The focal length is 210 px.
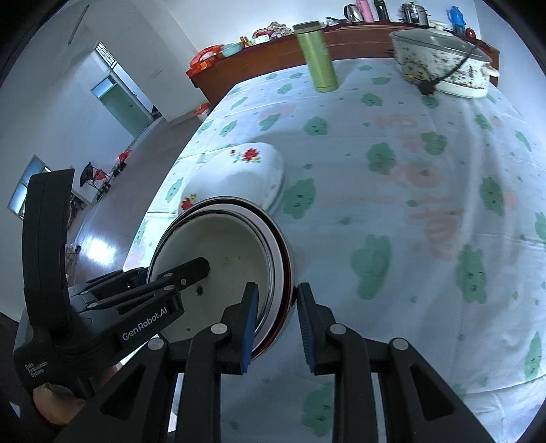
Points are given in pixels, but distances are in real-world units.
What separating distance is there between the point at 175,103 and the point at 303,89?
3.693 m

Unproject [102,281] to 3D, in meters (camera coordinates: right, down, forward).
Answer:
(-0.152, 0.042, 0.135)

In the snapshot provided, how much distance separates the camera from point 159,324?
9.5cm

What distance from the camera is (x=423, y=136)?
24.9cm

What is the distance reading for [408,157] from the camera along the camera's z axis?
0.800 ft

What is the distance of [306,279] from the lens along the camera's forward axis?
22.6 cm

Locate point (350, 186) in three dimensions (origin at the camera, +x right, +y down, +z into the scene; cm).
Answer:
(9.9, -6.5, 26.1)

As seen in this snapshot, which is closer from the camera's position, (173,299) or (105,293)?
(173,299)

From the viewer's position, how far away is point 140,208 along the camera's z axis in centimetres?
228.4

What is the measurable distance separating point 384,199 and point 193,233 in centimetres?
21.8

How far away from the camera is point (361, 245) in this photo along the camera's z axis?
0.717ft

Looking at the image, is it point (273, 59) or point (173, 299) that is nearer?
point (173, 299)

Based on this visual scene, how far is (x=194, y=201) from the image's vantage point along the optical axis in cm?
32.1

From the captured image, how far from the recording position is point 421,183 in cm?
21.9

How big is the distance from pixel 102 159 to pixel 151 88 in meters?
2.458

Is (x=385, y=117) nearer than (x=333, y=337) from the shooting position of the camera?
No

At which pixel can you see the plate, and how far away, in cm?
(253,177), 31.4 cm
